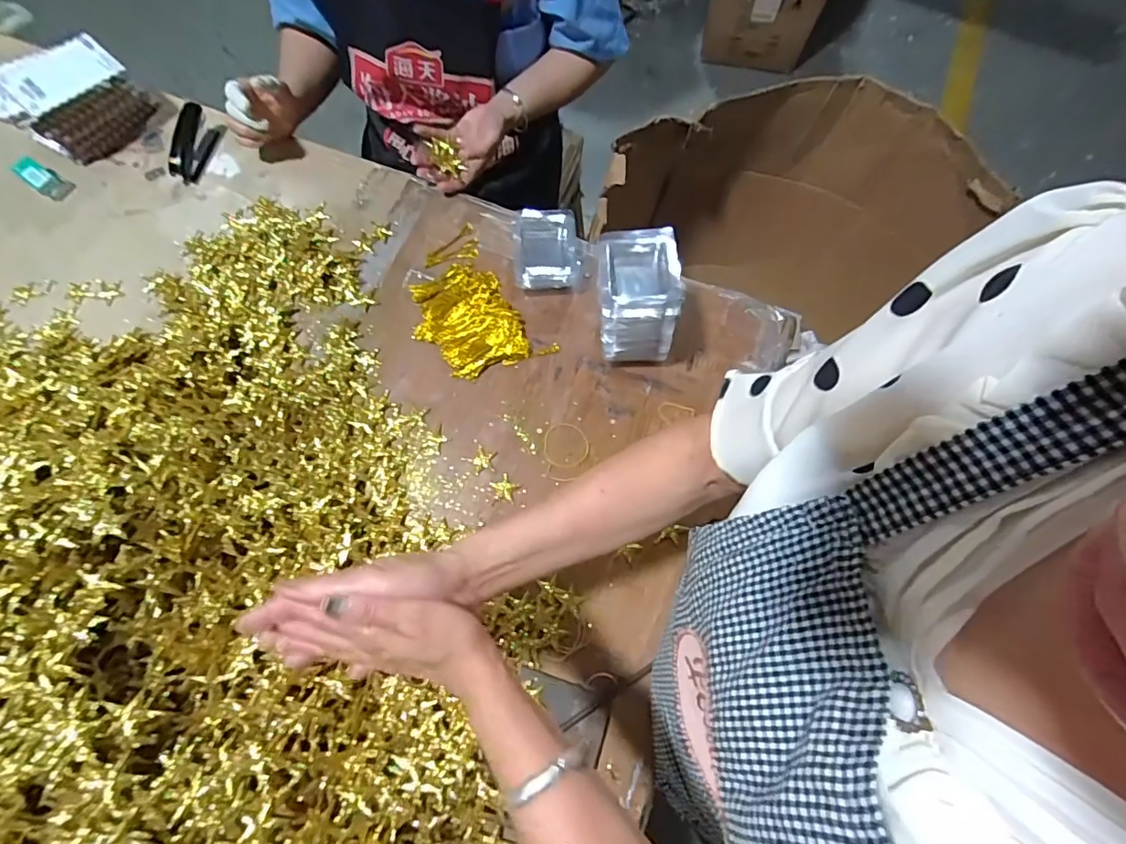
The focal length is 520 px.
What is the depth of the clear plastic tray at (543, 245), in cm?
66.7
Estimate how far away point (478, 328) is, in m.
0.639
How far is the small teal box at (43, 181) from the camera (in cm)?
69.3
